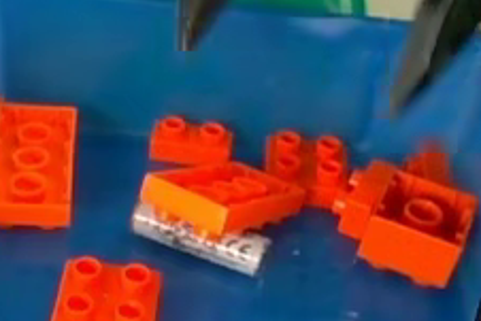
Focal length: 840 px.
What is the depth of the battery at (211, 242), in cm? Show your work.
Real size ≈ 4.5 cm
Endpoints: (133, 219), (261, 258)
Apparent size = √((261 − 133)² + (258 − 219)²) = 134 px
Depth = focal length × real size ÷ apparent size = 840 × 4.5 ÷ 134 = 28.2 cm
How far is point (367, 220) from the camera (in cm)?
28.4
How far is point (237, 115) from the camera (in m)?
0.322
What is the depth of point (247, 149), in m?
0.326
